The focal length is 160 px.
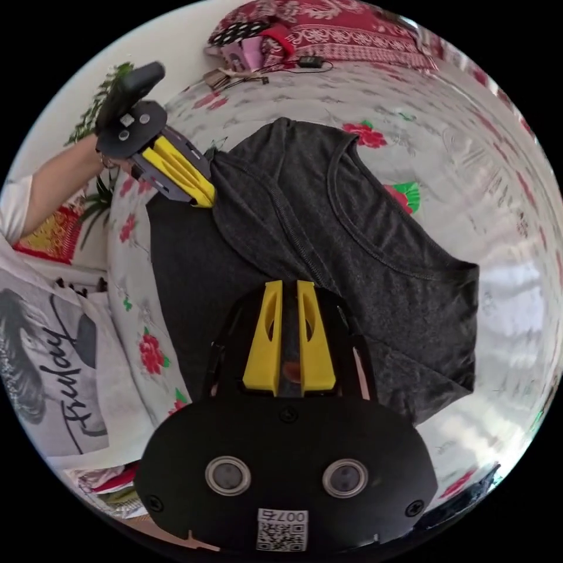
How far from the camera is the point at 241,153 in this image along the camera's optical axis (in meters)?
0.23

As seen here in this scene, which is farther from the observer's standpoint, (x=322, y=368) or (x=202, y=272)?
(x=202, y=272)

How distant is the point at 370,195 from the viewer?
185mm

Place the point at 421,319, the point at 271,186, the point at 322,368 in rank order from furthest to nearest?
the point at 271,186 > the point at 421,319 > the point at 322,368

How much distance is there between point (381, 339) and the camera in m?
0.16

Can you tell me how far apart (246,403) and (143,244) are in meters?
0.42

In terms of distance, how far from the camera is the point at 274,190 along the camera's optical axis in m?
0.21

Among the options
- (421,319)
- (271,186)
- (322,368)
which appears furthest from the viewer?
(271,186)

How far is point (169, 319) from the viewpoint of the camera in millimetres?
236

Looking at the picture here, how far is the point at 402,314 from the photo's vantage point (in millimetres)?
162

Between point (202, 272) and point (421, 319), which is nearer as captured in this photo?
point (421, 319)

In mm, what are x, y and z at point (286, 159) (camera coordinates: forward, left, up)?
(217, -6, 206)

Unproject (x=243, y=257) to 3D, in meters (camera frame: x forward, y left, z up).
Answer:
(0.214, 0.053, 0.041)

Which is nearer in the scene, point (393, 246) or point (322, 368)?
point (322, 368)

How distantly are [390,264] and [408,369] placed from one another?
130mm

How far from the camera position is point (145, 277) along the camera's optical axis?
0.917 feet

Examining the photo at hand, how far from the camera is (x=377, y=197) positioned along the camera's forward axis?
0.18 metres

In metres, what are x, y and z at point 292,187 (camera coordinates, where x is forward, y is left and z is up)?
(0.207, -0.014, 0.141)

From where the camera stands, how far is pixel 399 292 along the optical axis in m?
0.17

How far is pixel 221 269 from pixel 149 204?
0.30 meters

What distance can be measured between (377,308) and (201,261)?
0.803ft

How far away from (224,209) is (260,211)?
6.2 centimetres
